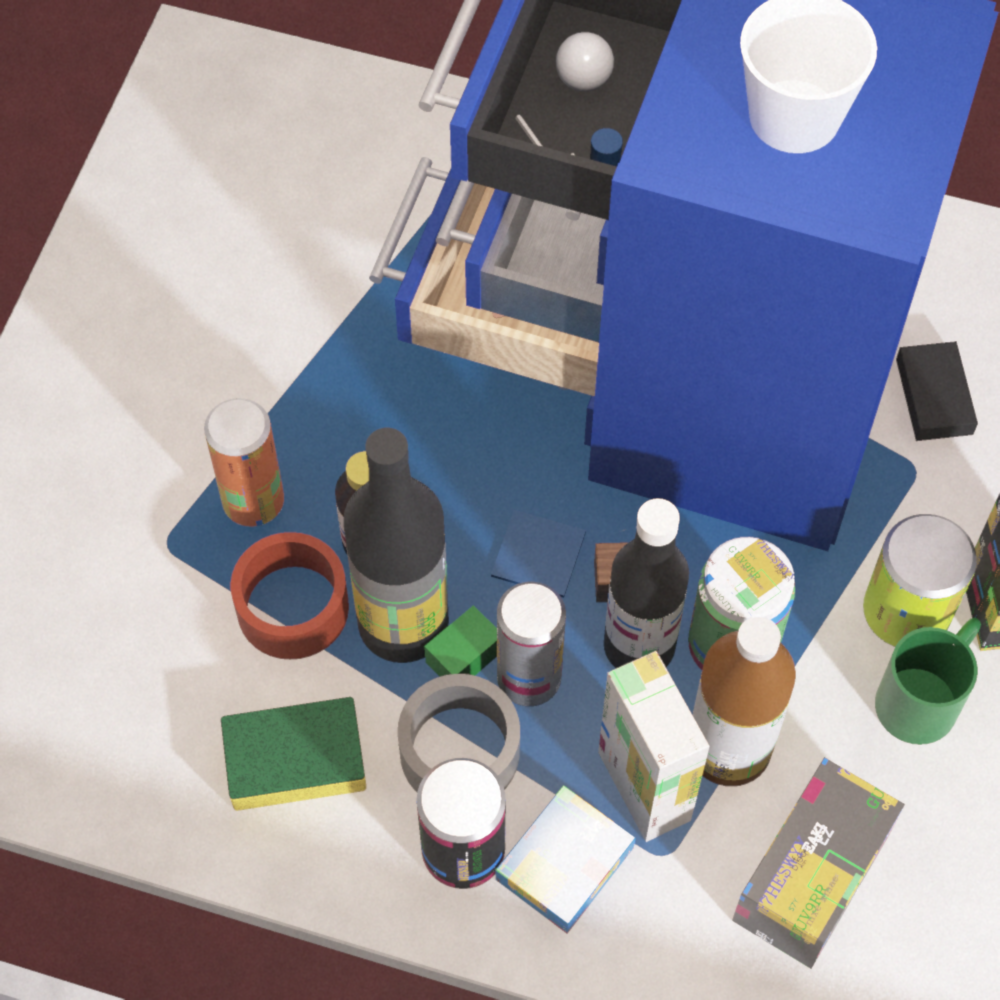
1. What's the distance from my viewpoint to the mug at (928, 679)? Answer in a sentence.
In this image, the depth of the mug at (928, 679) is roughly 1.74 m.
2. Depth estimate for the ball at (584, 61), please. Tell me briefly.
The ball at (584, 61) is at a depth of 1.54 m.
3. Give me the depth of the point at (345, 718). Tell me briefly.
The point at (345, 718) sits 1.69 m from the camera.
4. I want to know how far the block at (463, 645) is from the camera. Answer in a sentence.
In this image, the depth of the block at (463, 645) is roughly 1.72 m.
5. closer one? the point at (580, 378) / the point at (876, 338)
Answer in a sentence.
In this photo, of the point at (580, 378) and the point at (876, 338), the one closer to the camera is the point at (876, 338).
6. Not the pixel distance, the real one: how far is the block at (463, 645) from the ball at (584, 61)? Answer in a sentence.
distance from the block at (463, 645) to the ball at (584, 61) is roughly 0.48 m
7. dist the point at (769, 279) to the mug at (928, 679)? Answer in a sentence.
The estimated distance from the mug at (928, 679) to the point at (769, 279) is 0.43 m.
